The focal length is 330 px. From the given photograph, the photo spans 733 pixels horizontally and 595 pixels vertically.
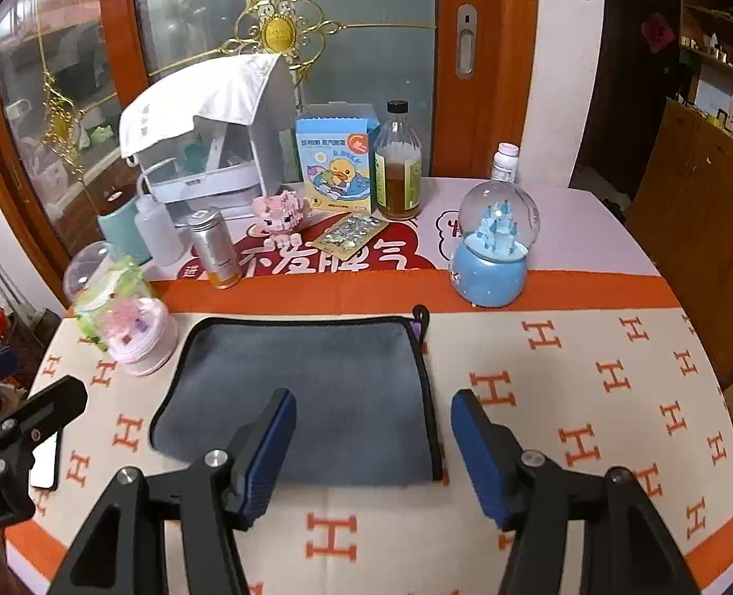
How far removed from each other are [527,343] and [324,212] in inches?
15.62

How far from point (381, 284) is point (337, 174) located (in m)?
0.211

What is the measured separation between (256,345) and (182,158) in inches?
15.74

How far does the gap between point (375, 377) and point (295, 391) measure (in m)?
0.084

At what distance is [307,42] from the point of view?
0.462 metres

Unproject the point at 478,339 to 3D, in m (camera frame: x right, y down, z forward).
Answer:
(0.133, 0.049, 0.364)

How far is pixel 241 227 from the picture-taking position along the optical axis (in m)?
0.554

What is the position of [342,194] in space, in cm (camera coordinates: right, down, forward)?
(-4.2, -17.7, 53.3)

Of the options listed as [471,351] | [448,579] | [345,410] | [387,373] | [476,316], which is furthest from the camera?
[476,316]

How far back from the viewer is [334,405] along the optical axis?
12.01 inches

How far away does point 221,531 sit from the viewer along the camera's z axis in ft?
0.170

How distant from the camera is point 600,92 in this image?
1.904 m

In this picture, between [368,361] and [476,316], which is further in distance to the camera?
[476,316]

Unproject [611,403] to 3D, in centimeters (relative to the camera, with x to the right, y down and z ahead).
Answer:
(29.0, 12.2, 28.6)

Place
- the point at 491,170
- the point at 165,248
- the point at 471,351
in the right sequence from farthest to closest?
the point at 491,170 > the point at 165,248 > the point at 471,351

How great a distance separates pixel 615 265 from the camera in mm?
446

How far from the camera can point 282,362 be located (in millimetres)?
345

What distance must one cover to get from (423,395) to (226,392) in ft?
0.687

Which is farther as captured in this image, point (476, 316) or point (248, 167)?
point (248, 167)

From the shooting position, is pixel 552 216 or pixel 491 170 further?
pixel 491 170

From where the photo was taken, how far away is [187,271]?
0.481m

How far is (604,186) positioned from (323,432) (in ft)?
10.271

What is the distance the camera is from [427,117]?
23.46 inches
